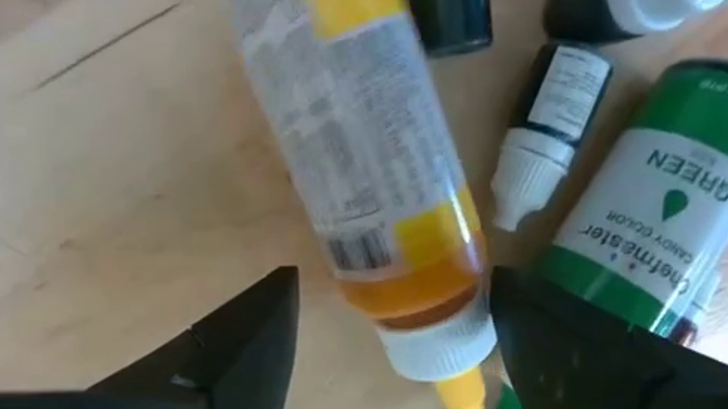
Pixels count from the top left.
> How far is the larger green bottle @ (667, 228) beyond where the jaws currently end, along the gripper axis? Answer in m.
0.006 meters
> Give me the fingertip distance to the yellow bottle @ (355, 168).
(A) 0.049 meters
(B) 0.034 meters
B
> Tell me how to nudge the arm so it's aiming right at the larger green bottle @ (667, 228).
(A) left: 0.060 meters, up: 0.014 meters
(B) right: 0.060 meters, up: 0.014 meters
B
